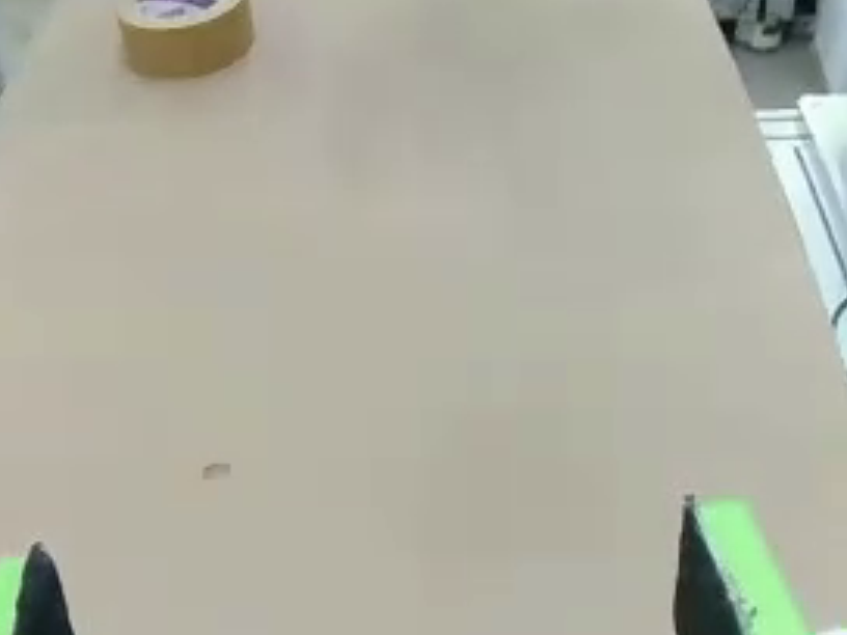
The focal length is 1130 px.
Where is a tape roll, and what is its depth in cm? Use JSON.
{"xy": [188, 23], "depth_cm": 88.8}
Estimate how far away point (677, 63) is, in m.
0.839
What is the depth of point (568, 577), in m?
0.513
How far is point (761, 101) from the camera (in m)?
2.266
